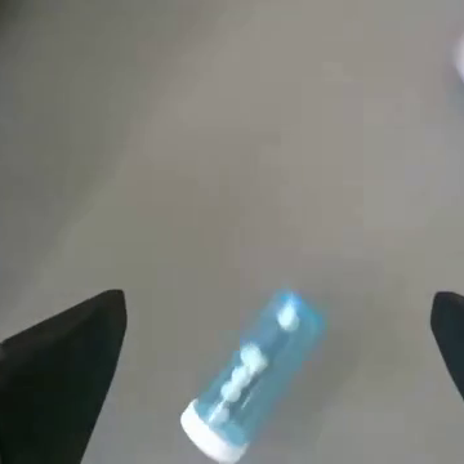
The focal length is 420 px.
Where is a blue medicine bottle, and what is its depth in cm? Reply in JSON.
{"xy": [253, 371], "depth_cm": 15.7}
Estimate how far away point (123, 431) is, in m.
0.170
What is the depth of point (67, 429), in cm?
7.9
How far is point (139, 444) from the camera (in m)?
0.171
